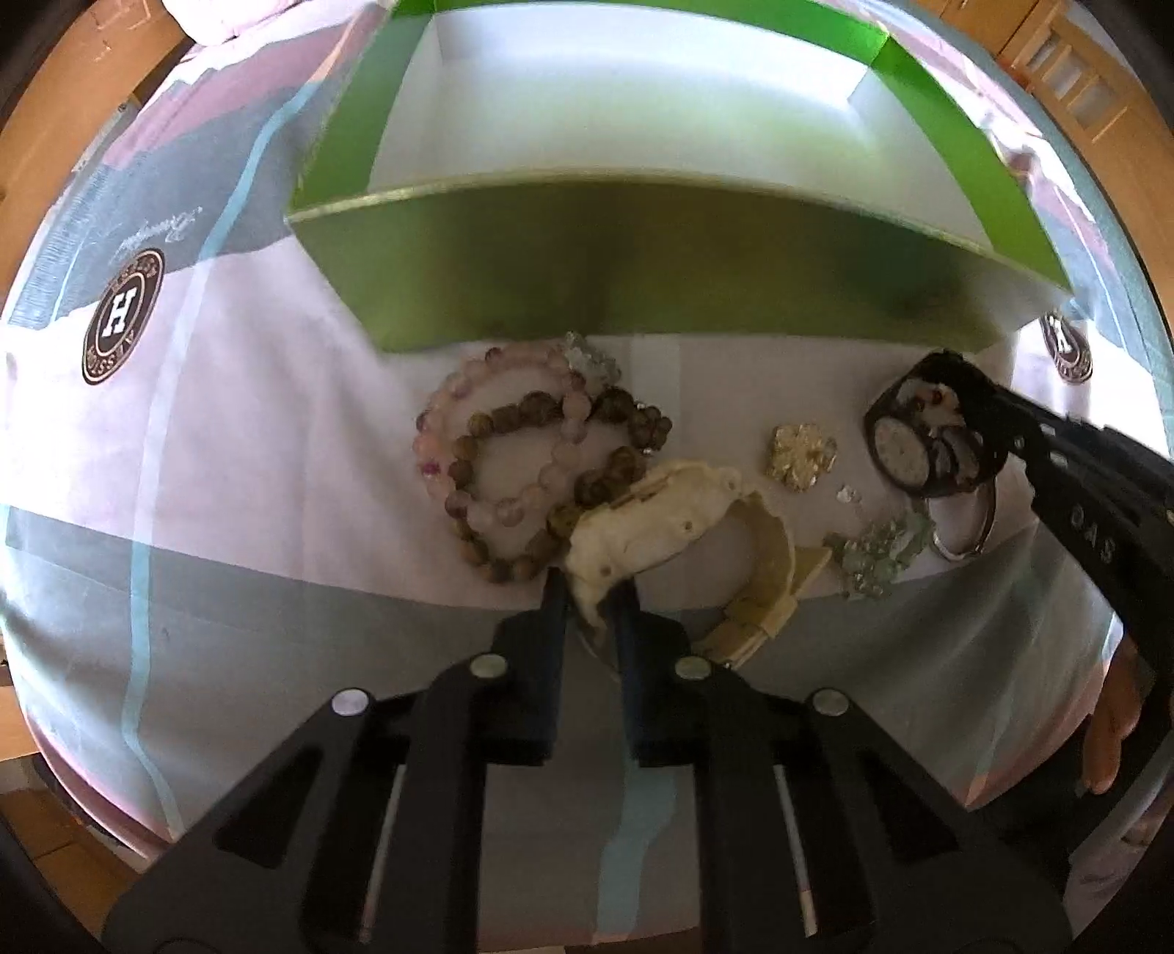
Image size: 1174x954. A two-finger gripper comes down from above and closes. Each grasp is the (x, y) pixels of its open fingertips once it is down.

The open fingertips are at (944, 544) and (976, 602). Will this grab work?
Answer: No

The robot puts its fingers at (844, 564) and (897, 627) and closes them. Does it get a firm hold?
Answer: No

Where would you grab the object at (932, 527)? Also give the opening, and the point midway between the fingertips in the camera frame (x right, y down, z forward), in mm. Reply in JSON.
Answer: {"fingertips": [[891, 511], [922, 567]], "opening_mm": 29, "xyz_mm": [122, 28, 139]}

